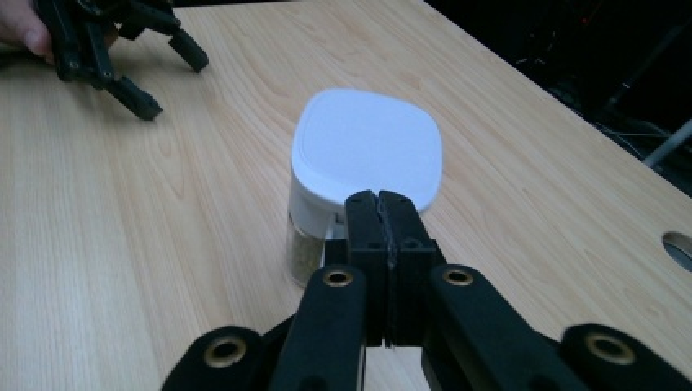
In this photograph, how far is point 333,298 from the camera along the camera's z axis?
6.5 cm

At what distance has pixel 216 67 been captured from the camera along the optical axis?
0.39 metres

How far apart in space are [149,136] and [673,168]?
219.3 centimetres

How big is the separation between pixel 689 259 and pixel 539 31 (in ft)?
6.17

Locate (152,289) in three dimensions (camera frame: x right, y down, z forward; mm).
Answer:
(-125, 61, 228)

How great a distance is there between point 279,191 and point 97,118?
18.1cm

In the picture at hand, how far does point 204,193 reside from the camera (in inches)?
11.15

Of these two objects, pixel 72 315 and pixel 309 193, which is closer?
pixel 309 193

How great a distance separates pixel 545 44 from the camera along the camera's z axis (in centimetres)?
187.2

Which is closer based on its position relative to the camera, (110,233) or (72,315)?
(72,315)

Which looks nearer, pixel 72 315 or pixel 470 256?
pixel 72 315

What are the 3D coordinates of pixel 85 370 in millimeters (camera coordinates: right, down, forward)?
(-143, 97, 194)

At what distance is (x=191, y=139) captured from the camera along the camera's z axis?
0.32m

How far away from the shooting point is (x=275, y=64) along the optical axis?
41.6 centimetres

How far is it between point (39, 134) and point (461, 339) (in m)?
0.37

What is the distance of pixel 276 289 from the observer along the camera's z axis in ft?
0.80

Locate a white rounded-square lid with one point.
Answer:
(368, 142)

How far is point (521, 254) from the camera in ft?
0.97
